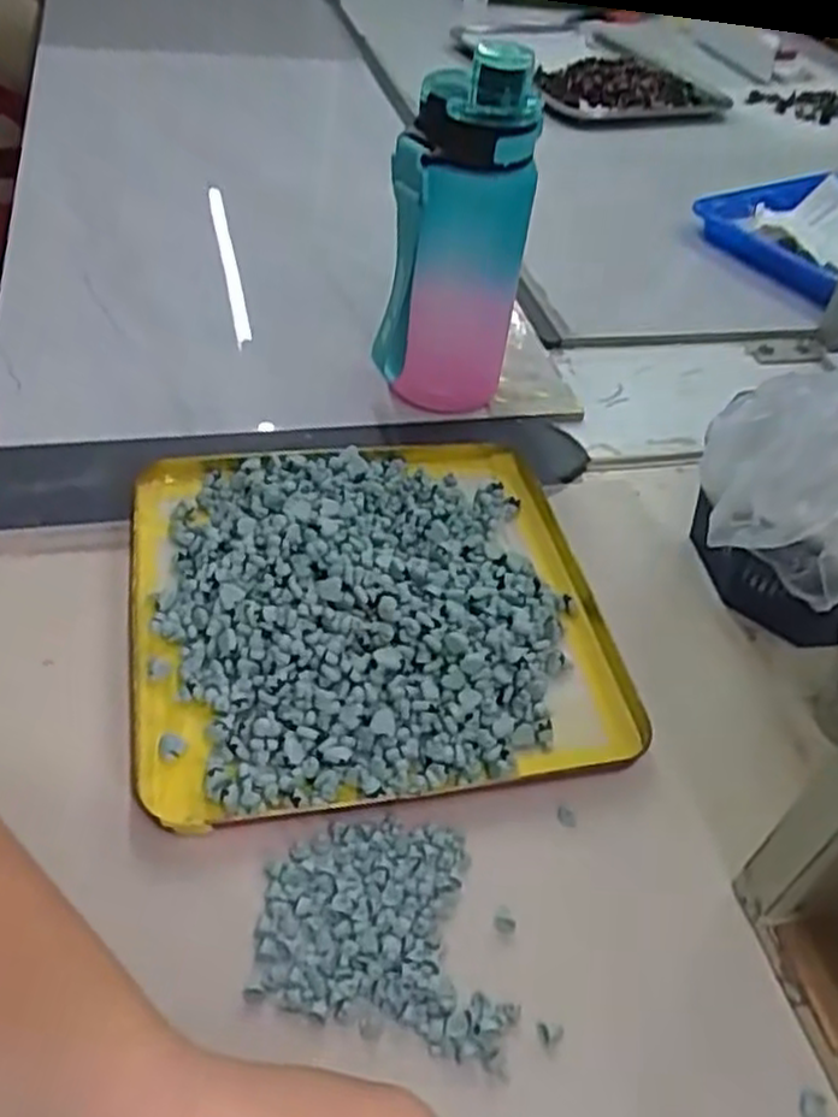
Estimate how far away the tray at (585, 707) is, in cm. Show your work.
Opposite edges: (130, 717), (650, 717)
True size: about 27.2 cm
Size in pixels = 650 - 130 = 520 px
Focal length: about 900 px
Distance from the camera = focal length * true size / size in pixels = 900 * 27.2 / 520 = 47.1 cm
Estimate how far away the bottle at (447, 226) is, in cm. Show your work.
Opposite edges: (482, 41), (442, 414)
True size: about 23.0 cm
Size in pixels = sqrt((482 - 442)^2 + (414 - 41)^2) = 375 px
Distance from the camera = focal length * true size / size in pixels = 900 * 23.0 / 375 = 55.2 cm
